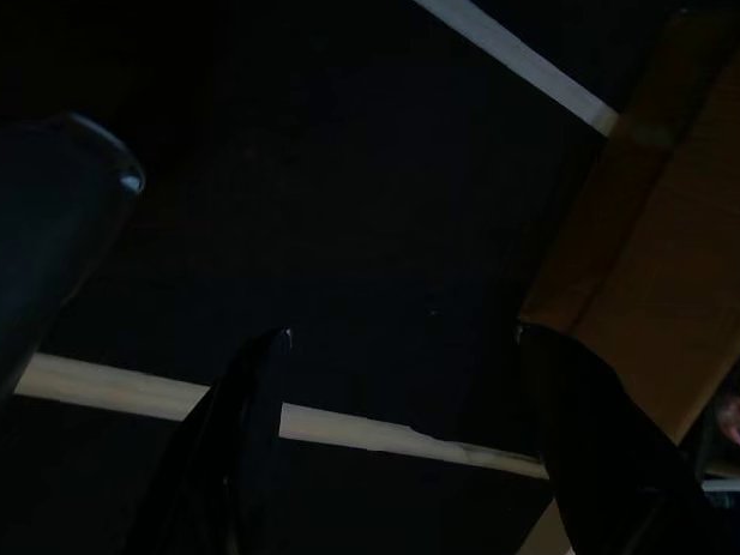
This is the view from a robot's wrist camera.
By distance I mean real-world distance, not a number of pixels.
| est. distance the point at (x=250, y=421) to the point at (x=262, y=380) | 10 millimetres |
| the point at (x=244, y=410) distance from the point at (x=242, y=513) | 15 millimetres |
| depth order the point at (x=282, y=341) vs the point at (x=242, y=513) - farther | the point at (x=282, y=341) |
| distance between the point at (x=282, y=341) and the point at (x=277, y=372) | 14 millimetres |
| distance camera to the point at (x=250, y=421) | 78 millimetres |
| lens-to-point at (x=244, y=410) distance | 79 millimetres |
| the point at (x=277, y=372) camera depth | 94 millimetres |
